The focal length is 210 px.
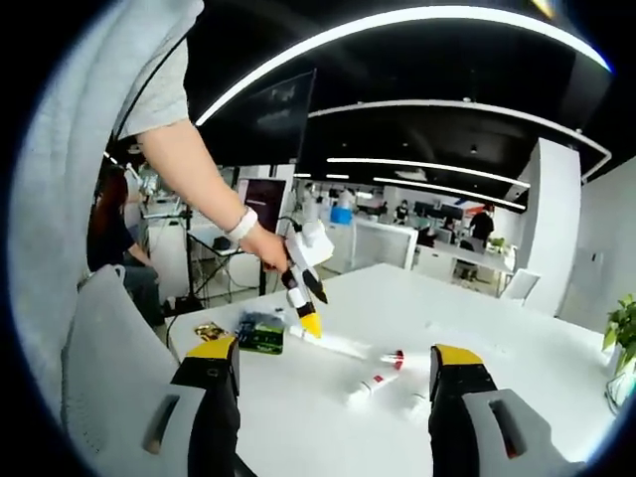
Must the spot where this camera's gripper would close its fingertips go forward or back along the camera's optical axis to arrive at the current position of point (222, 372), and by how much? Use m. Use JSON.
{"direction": "back", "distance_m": 0.056}

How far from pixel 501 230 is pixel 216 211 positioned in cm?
603.3

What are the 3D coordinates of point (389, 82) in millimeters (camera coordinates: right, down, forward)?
(734, -2112, 1975)

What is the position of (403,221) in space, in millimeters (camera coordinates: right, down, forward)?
(1902, -740, 5244)

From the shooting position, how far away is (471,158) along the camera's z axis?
3277mm

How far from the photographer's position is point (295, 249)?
1.135 feet

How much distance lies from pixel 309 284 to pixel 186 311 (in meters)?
1.428

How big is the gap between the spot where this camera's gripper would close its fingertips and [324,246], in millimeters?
235

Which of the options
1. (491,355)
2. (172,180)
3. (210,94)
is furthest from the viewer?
(210,94)

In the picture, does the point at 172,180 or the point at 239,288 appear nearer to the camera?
the point at 172,180

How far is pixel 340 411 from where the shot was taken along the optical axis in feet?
0.843

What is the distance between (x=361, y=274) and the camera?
971 mm

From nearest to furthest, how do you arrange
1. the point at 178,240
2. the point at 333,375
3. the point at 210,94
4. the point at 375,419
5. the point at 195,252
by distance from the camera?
1. the point at 375,419
2. the point at 333,375
3. the point at 178,240
4. the point at 195,252
5. the point at 210,94

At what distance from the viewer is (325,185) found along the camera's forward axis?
5.853 meters

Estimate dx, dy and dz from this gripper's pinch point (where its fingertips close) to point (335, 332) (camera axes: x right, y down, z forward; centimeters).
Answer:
(-0.1, 14.8, 36.1)

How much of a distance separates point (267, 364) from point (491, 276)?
4.531 m

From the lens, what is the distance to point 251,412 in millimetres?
224

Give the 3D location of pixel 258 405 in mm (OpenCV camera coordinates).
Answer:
(-110, 238, 240)

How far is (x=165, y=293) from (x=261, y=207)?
4.336ft

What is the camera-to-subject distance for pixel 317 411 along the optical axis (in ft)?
0.826

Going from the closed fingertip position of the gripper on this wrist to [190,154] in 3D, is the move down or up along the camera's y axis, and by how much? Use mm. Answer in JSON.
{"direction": "up", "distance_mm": 187}

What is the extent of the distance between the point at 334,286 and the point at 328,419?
0.558m

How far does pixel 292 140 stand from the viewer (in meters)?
0.588

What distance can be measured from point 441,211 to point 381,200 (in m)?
1.790

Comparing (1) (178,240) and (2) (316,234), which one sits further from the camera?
(1) (178,240)

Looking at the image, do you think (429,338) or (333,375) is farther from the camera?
(429,338)

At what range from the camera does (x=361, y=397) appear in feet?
0.913
